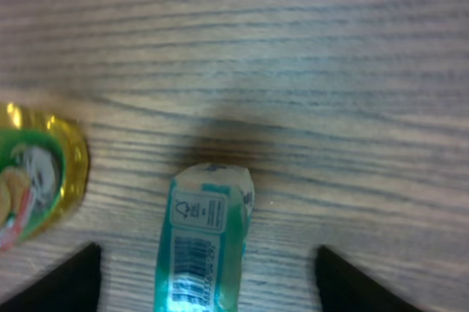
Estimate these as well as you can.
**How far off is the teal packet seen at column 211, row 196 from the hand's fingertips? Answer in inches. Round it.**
About 1 in from the teal packet seen at column 211, row 196.

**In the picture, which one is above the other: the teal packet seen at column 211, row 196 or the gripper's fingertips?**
The teal packet seen at column 211, row 196 appears above the gripper's fingertips in the picture.

